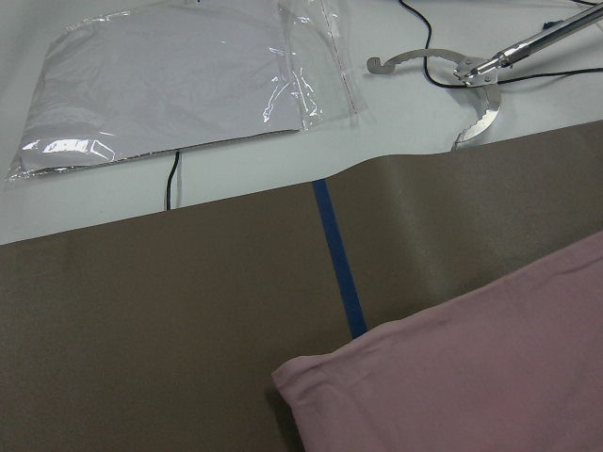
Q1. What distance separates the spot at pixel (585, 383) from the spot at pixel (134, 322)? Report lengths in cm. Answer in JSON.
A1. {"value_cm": 27.1}

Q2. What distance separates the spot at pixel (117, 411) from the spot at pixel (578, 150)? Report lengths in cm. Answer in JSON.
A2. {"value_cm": 36.2}

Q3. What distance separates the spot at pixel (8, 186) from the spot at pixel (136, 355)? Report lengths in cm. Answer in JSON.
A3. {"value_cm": 35.1}

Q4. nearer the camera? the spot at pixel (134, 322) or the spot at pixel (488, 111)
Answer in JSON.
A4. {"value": "spot at pixel (134, 322)"}

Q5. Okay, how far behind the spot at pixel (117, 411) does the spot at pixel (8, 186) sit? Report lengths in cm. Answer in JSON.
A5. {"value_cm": 24.6}

